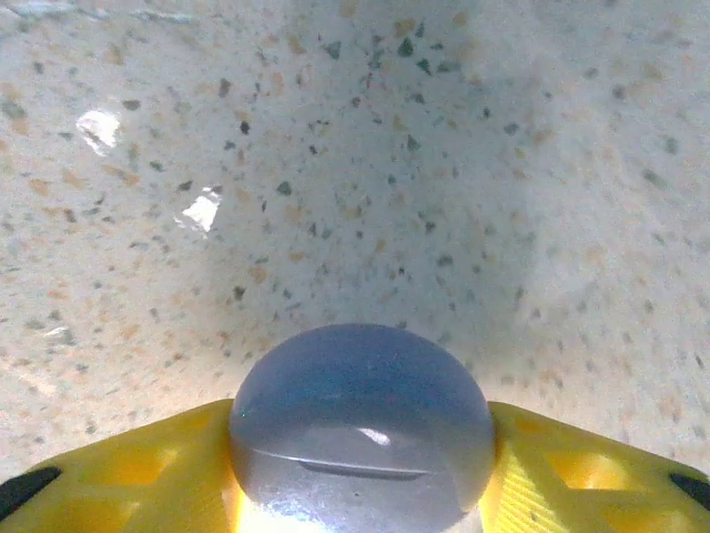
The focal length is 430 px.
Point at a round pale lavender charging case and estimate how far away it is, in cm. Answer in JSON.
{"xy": [361, 411], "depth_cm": 6.6}
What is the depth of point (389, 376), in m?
0.067
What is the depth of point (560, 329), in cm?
9.5
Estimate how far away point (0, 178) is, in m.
0.084
